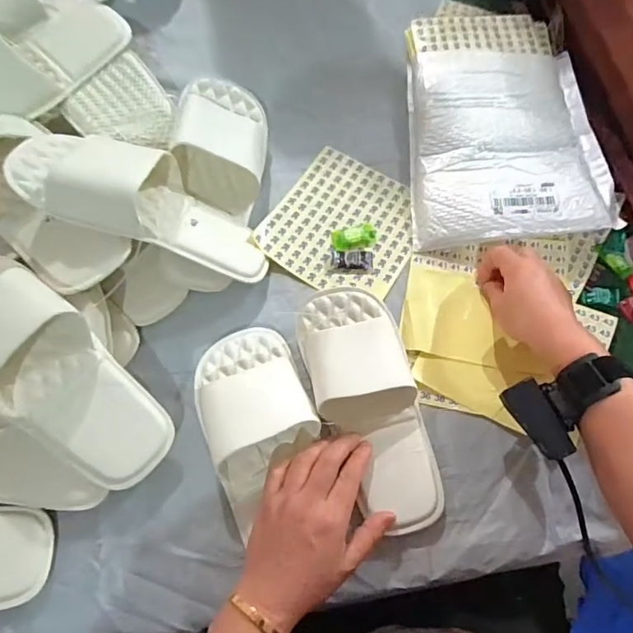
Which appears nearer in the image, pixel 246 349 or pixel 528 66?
pixel 246 349

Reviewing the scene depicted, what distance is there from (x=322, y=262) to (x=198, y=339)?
154 mm

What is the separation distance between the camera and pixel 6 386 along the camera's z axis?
402 millimetres

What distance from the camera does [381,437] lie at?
0.431 meters

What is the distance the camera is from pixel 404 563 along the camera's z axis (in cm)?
40.6

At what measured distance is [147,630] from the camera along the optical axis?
0.401 m

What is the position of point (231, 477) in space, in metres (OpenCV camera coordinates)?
(-0.075, 0.144, 0.425)

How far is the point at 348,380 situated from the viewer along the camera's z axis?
429mm

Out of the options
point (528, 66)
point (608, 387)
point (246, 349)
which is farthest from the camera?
point (528, 66)

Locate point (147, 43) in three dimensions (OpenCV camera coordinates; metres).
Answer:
(-0.219, -0.356, 0.642)

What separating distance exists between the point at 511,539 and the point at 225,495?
0.258 metres

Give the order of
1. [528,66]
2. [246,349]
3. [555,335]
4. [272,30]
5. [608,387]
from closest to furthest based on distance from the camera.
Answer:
[608,387] < [555,335] < [246,349] < [528,66] < [272,30]

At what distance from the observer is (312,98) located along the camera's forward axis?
0.593 metres

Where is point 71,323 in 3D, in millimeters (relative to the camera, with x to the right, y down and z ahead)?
(-210, 7, 422)

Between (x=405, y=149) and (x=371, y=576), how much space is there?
1.513 feet

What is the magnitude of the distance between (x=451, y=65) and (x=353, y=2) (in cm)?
20.2

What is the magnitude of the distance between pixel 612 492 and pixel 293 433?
0.267 meters

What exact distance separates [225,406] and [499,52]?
0.547m

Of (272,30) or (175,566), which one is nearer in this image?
(175,566)

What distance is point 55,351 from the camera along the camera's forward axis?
0.418 meters

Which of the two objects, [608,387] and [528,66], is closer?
[608,387]

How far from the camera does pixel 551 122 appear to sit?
0.549 m

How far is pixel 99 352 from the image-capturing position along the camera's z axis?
0.429 m
